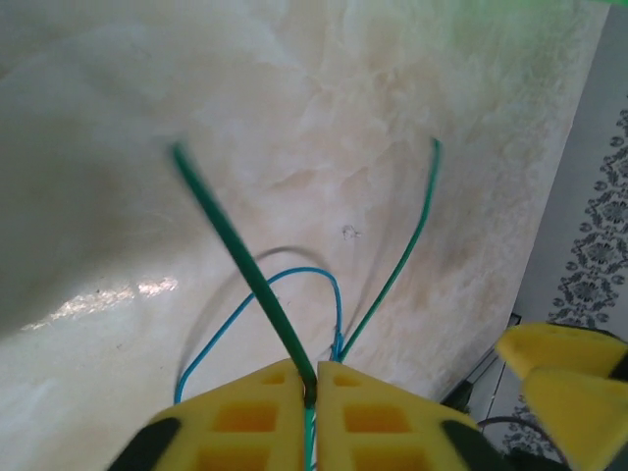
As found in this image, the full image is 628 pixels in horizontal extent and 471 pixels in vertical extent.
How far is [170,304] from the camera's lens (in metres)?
0.119

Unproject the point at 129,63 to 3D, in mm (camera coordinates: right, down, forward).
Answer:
(-42, -41, 90)

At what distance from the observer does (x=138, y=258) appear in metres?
0.107

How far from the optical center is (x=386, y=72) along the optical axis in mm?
163

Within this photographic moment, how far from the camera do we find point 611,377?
0.202m

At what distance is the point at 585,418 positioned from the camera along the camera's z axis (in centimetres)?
14.8

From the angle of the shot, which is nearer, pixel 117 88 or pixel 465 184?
pixel 117 88

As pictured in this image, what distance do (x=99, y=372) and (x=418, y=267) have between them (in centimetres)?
19.4

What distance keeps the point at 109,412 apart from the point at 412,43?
0.603 ft

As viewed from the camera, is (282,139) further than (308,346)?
No

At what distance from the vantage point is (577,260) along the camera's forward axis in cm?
55.0

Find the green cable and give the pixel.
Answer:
(250, 265)

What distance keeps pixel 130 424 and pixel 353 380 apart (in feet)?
0.271

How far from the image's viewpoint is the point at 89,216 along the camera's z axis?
9.4cm

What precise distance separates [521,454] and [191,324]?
37.3 centimetres

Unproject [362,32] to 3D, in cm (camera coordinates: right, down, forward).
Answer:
(2.1, -7.8, 14.5)

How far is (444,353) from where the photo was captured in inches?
14.08

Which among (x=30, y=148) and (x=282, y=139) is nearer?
(x=30, y=148)
